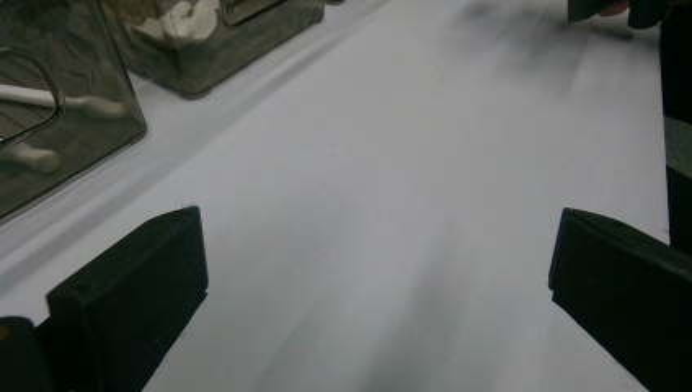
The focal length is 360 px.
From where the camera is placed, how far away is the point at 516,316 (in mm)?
147

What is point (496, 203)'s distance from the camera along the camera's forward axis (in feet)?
0.609

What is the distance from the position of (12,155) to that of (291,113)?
129mm

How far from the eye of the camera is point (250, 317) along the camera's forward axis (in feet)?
0.447

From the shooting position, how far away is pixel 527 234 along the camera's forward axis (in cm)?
17.5

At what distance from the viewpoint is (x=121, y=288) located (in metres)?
0.060

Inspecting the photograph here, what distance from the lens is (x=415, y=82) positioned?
24.9cm

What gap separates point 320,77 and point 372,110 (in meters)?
0.046

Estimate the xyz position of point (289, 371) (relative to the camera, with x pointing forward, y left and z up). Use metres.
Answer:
(0.126, 0.020, -0.062)

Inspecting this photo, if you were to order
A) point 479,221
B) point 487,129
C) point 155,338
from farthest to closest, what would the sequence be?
point 487,129 → point 479,221 → point 155,338

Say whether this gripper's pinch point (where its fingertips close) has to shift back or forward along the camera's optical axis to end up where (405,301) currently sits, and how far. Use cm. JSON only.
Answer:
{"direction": "forward", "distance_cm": 3.3}

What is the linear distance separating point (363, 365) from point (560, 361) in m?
0.078

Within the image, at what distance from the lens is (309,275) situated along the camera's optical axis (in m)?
0.150

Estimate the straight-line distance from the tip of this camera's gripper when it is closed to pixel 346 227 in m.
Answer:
0.055

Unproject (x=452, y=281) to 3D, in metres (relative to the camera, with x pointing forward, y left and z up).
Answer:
(0.155, -0.047, -0.037)

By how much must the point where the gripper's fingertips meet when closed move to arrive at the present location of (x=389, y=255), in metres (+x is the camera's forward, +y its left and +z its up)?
(0.046, -0.010, -0.019)

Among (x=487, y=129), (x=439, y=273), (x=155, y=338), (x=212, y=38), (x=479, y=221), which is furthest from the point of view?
(x=487, y=129)

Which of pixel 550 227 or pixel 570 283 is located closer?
pixel 570 283

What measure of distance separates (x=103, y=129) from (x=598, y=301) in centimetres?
20.1

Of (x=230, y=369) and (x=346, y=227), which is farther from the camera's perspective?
(x=346, y=227)

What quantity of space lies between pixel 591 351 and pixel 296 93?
0.203 m

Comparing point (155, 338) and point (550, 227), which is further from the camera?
point (550, 227)

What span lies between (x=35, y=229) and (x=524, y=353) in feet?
0.686

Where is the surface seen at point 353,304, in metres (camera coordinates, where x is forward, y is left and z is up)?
(0.143, -0.003, -0.044)

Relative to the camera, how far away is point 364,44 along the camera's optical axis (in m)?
0.276

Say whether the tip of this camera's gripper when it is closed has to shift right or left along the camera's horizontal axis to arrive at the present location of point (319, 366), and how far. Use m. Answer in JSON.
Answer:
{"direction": "left", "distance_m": 0.019}

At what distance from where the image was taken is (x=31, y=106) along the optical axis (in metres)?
0.139
